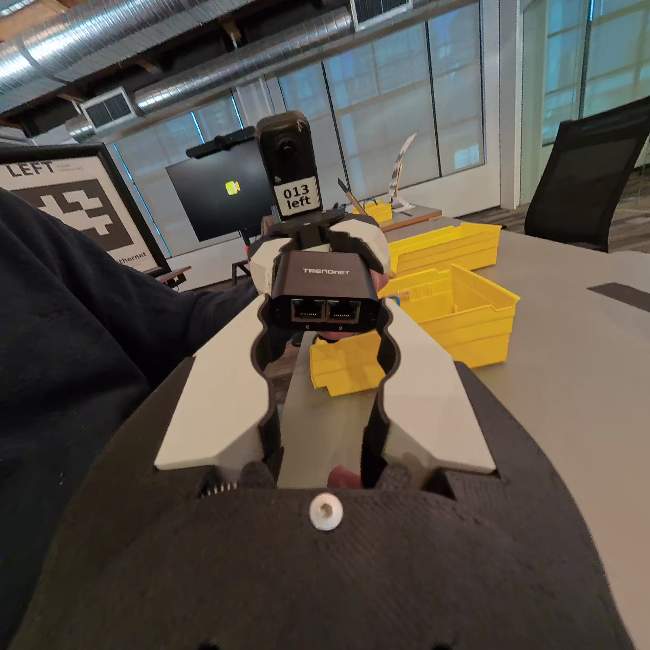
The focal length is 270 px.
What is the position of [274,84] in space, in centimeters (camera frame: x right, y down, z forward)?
(-78.4, -373.0, 422.3)

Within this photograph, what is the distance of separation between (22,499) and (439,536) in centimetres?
29.1

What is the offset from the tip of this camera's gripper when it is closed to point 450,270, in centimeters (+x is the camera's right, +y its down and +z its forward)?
(24.5, -9.2, 38.2)

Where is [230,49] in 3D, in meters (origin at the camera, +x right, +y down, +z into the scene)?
(-1.315, -3.842, 3.804)

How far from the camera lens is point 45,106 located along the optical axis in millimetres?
3913

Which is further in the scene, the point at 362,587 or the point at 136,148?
the point at 136,148

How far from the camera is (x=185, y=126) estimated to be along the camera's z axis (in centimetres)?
454.4

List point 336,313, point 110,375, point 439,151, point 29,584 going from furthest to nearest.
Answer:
point 439,151 > point 110,375 > point 29,584 > point 336,313

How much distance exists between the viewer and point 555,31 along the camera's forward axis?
12.348ft

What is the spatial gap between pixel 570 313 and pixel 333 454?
46.3cm

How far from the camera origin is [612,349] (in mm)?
365

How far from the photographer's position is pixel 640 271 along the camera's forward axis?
20.52 inches

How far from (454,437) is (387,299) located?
0.07 m

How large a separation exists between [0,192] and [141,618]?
1.456ft

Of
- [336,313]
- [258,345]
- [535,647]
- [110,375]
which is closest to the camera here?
[535,647]

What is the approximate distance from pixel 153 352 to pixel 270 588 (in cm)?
42.2

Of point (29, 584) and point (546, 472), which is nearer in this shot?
point (546, 472)

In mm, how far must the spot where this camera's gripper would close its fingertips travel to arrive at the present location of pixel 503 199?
5810

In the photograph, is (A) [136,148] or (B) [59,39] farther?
(A) [136,148]

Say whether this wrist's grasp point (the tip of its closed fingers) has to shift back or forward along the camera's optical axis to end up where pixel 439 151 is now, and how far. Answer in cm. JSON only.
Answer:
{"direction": "forward", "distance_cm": 433.9}

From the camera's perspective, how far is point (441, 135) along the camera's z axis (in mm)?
4404

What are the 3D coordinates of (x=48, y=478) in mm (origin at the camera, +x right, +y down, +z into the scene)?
(-214, 119, 211)

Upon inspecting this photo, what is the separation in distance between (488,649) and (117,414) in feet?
1.14

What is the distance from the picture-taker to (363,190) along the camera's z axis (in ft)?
15.77

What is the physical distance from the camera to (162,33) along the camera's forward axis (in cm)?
258.7

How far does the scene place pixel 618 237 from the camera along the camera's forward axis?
7.676ft

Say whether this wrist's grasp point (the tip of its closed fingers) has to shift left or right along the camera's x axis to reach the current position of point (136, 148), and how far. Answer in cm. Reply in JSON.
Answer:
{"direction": "left", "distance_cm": 323.6}
